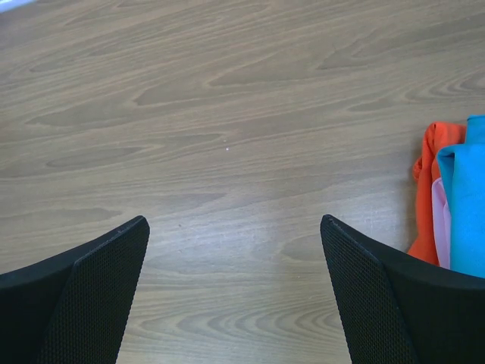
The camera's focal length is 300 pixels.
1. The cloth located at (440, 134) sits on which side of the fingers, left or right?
right
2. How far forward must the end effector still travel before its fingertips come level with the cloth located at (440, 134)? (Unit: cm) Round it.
11 cm
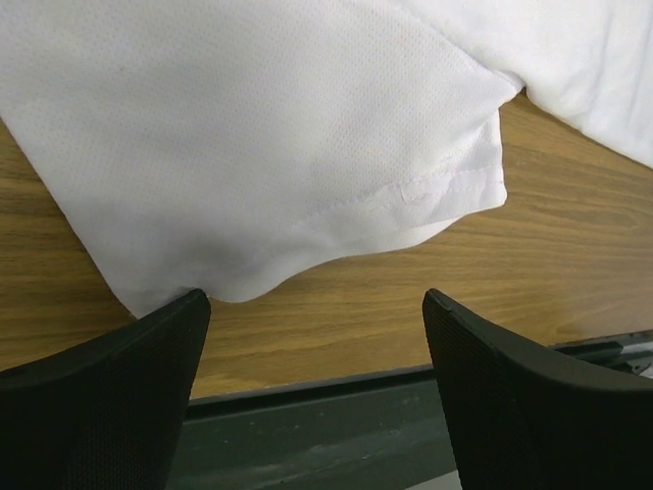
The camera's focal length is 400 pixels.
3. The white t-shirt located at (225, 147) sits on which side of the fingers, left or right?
left
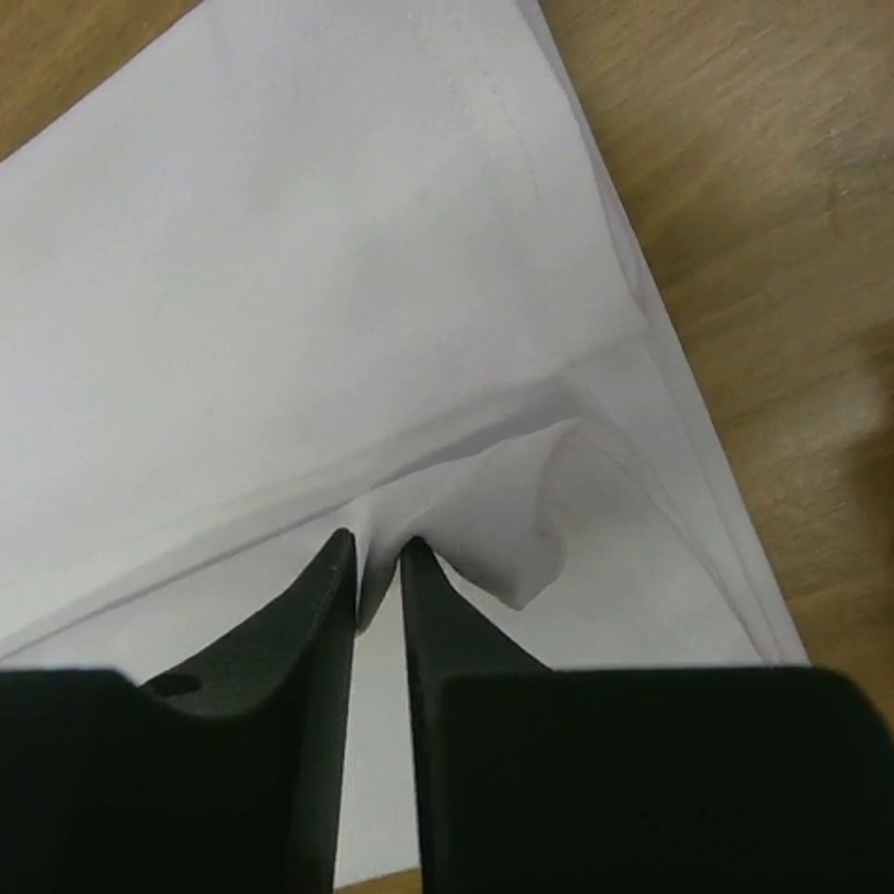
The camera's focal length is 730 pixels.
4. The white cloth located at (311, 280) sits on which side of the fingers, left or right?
left
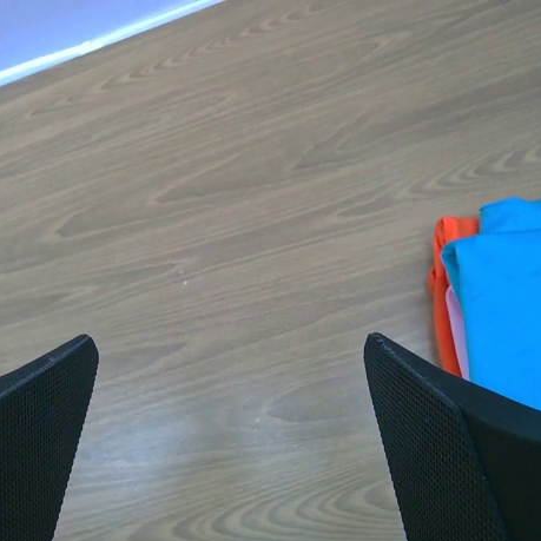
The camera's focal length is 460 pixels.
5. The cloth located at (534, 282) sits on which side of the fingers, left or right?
right
